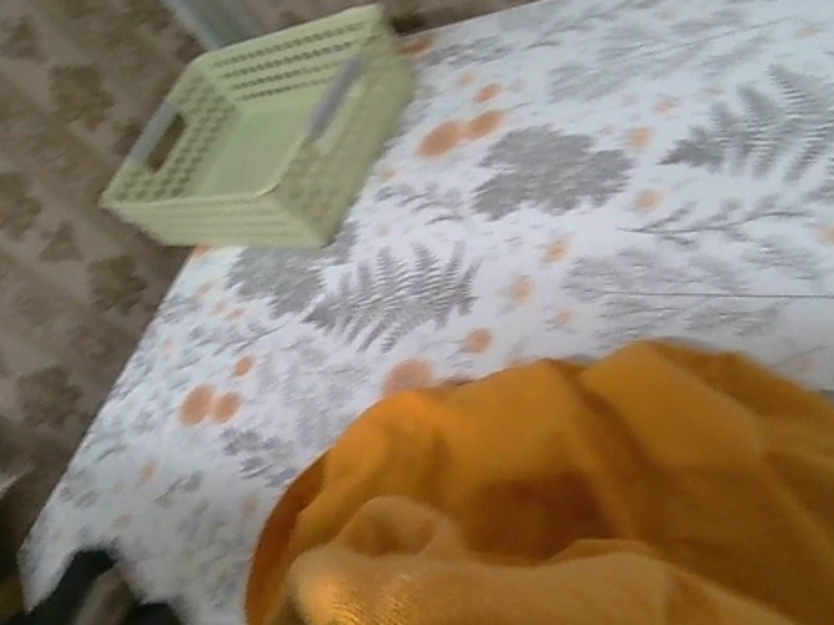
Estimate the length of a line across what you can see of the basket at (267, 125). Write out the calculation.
True span ≈ 26.3 cm
Opposite edges: (199, 243), (350, 9)
Span in the image = √((350 − 199)² + (243 − 9)²) = 278 px
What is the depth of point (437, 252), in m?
0.527
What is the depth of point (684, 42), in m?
0.489
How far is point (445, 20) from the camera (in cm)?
70.4
